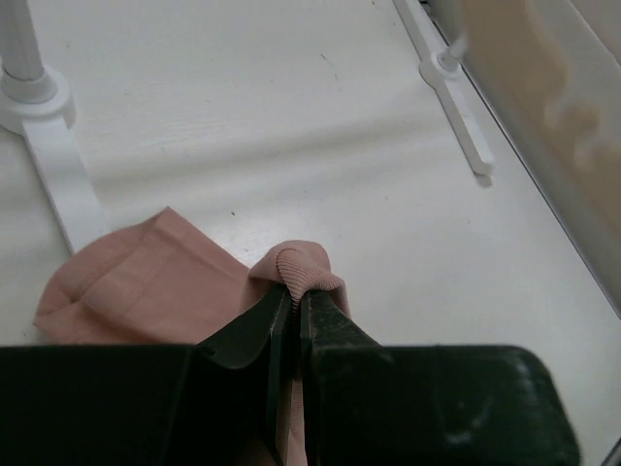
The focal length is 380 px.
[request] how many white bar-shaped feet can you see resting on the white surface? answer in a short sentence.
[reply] there are two white feet in view.
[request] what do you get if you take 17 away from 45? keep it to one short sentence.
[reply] 45 minus 17 is 28.
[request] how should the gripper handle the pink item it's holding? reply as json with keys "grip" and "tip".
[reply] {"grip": "gentle but firm pinch", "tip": "lift it slowly so it doesn't slip or snag"}
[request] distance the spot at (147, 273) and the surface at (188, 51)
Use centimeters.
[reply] approximately 25.9 centimetres
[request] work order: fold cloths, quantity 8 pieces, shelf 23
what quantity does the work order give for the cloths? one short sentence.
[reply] the work order says 8 pieces.
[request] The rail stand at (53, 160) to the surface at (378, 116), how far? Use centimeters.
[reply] approximately 36.3 centimetres
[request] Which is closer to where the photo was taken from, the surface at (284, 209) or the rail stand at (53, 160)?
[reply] the rail stand at (53, 160)
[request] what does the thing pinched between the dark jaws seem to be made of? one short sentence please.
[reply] it seems to be made of soft fabric.
